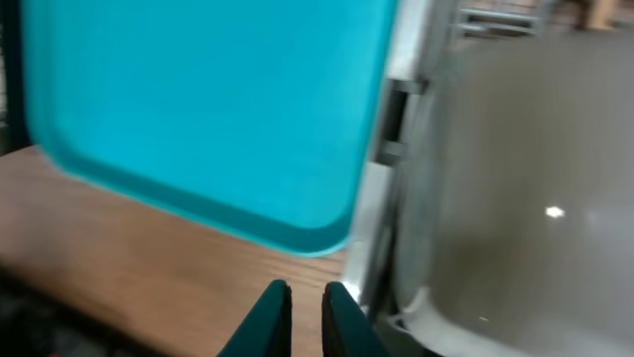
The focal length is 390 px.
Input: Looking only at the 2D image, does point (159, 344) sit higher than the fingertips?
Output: no
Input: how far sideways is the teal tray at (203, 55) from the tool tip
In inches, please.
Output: 2.8 to the left
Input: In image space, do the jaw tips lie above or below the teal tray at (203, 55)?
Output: below
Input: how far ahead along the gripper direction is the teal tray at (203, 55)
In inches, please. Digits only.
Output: 7.9
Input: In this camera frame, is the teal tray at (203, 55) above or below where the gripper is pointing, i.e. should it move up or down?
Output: up
